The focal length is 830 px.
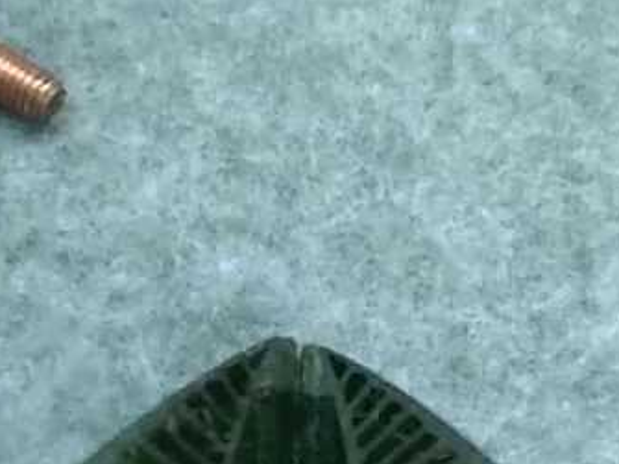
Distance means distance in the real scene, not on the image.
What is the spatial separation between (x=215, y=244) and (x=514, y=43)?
0.223 feet

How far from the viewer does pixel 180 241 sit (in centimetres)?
14.9

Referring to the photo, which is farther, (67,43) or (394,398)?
(67,43)

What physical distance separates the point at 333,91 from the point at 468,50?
27 mm

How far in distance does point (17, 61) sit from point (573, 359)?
11.1 centimetres

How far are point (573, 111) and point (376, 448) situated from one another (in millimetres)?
81

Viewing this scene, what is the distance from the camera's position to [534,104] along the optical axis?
15.4cm

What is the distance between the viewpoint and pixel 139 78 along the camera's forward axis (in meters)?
0.155

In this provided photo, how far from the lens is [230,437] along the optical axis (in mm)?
105

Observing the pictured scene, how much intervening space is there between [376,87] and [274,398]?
6.8 cm

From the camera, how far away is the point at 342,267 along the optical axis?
0.148 m

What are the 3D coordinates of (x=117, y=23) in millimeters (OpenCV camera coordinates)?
(-36, -39, 157)

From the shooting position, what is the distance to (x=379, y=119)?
153mm

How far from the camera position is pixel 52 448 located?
143mm

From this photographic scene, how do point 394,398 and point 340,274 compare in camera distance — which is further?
point 340,274

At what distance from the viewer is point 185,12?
0.157 m

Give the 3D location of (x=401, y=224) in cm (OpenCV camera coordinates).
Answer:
(1.7, -0.1, 15.0)

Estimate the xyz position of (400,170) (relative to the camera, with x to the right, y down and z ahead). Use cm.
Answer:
(1.7, -1.1, 15.1)

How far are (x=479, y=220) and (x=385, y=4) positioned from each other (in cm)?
4.5

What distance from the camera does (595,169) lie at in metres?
0.151
